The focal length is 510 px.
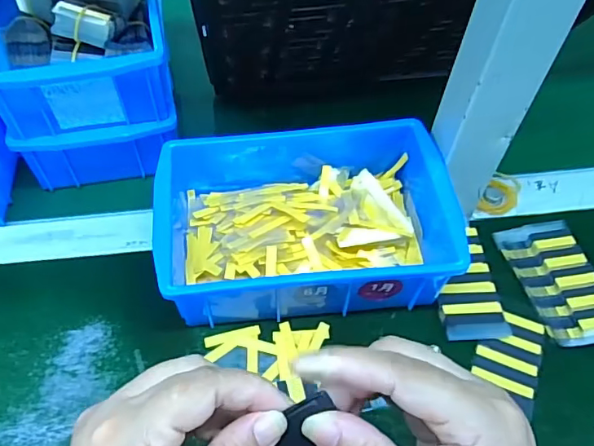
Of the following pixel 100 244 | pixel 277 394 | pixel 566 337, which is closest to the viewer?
pixel 277 394

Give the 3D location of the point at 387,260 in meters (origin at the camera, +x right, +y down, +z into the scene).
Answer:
(0.066, 0.028, 0.385)

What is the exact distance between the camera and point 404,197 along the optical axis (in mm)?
425

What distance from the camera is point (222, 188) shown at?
431mm

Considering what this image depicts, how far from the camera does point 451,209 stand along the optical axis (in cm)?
35.0

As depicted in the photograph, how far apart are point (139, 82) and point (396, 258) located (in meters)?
0.23

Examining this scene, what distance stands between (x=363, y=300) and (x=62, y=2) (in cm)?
31.0

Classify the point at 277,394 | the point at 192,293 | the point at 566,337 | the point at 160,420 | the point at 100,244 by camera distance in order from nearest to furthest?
the point at 160,420, the point at 277,394, the point at 192,293, the point at 566,337, the point at 100,244

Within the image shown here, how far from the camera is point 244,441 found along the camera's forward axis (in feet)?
0.64

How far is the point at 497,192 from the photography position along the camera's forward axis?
437 mm

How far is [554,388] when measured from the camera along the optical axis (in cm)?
34.5

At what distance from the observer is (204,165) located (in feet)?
1.39

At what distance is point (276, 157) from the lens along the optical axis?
42.4 cm

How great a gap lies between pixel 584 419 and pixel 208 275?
0.869 feet

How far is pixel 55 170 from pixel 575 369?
0.42 meters

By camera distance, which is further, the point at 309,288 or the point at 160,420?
the point at 309,288

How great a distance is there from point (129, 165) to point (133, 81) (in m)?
0.09

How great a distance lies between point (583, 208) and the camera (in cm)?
43.8

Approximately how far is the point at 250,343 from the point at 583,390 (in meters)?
0.22

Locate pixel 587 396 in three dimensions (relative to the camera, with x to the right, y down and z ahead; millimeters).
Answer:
(189, 114, 344)

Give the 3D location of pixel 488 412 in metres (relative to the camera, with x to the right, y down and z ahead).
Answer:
(0.068, 0.068, 0.184)

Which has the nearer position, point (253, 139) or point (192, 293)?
point (192, 293)

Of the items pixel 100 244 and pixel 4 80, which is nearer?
pixel 4 80
